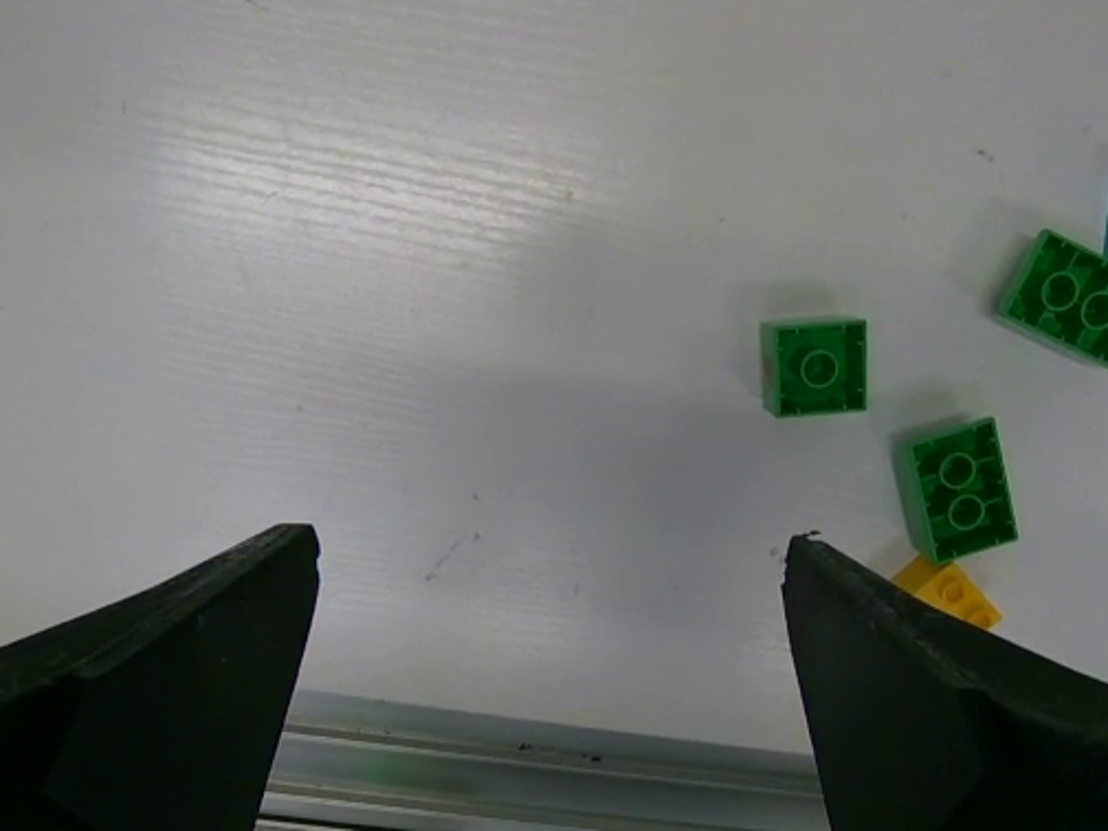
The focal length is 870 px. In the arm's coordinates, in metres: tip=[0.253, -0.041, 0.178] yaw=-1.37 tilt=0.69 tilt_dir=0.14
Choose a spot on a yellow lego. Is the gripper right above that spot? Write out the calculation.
Yellow lego: at (944, 588)
Going straight down, the gripper lands at: (540, 411)
Gap right in the image: about 0.148 m
Gap up in the image: about -0.062 m
Image right, in the arm's axes = (cos(yaw), sin(yaw)) = (cos(-1.37), sin(-1.37)) = (0.199, -0.980)
Image up, in the arm's axes = (-sin(yaw), cos(yaw)) = (0.980, 0.199)
Move = gap right * image right + gap up * image up = 0.148 * (0.199, -0.980) + (-0.062) * (0.980, 0.199) = (-0.031, -0.157) m
Goal = tip + move = (0.253, -0.041) + (-0.031, -0.157) = (0.222, -0.198) m
Distance to move = sqrt((-0.031)^2 + (-0.157)^2) = 0.160 m
Lined up (within 0.02 m)? 0.160 >= 0.02, so no
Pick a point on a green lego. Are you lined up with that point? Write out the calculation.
Green lego: at (1080, 302)
Going straight down, the gripper lands at: (540, 411)
Gap right in the image: about 0.184 m
Gap up in the image: about 0.042 m
Image right, in the arm's axes = (cos(yaw), sin(yaw)) = (cos(-1.37), sin(-1.37)) = (0.199, -0.980)
Image up, in the arm's axes = (-sin(yaw), cos(yaw)) = (0.980, 0.199)
Move = gap right * image right + gap up * image up = 0.184 * (0.199, -0.980) + 0.042 * (0.980, 0.199) = (0.078, -0.172) m
Goal = tip + move = (0.253, -0.041) + (0.078, -0.172) = (0.331, -0.213) m
Distance to move = sqrt(0.078^2 + (-0.172)^2) = 0.189 m
Lined up (within 0.02 m)? 0.189 >= 0.02, so no
